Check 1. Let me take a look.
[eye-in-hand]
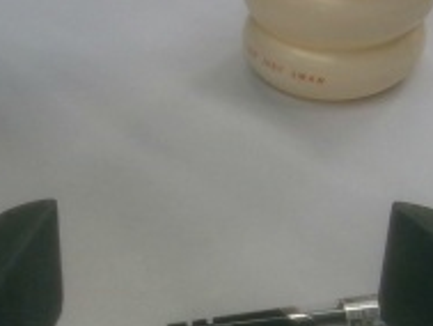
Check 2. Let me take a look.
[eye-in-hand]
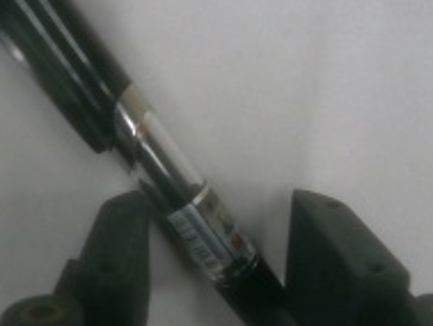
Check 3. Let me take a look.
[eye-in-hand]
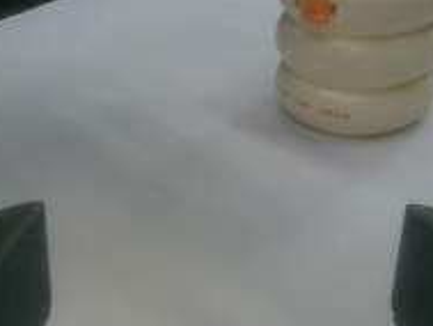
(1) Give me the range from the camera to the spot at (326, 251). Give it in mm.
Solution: 247
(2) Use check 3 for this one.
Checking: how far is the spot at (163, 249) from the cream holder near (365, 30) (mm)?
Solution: 158
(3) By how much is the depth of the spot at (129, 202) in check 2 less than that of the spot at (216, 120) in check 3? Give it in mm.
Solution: 251
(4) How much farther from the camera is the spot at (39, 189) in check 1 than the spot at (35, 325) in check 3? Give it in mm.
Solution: 164
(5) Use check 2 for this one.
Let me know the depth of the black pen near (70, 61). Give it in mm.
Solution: 89
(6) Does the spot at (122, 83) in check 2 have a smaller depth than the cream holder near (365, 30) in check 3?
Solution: Yes.
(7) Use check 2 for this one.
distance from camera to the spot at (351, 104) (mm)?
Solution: 110
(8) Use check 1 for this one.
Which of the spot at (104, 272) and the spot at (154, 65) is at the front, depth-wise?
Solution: spot at (104, 272)
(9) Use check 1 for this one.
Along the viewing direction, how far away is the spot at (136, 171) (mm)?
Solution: 258
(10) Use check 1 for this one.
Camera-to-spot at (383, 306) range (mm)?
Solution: 103
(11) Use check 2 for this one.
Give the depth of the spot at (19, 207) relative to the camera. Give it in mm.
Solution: 101
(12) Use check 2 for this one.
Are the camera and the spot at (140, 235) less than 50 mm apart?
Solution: No.
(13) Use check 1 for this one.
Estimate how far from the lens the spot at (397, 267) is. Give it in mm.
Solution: 97
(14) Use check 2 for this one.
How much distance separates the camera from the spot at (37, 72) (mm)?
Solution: 90
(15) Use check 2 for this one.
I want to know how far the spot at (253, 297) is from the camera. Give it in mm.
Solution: 93
